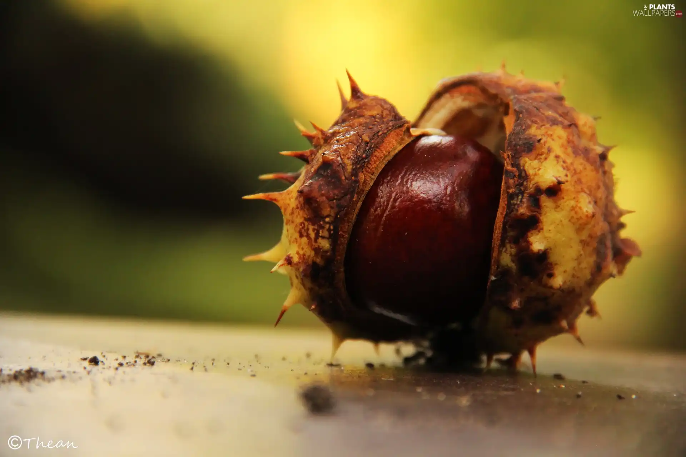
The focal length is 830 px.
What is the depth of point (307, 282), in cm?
12.5
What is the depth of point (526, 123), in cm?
12.3
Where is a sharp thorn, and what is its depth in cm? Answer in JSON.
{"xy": [281, 177], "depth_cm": 13.4}
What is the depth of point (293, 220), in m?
0.125
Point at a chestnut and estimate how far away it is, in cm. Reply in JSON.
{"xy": [453, 219], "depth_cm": 12.2}
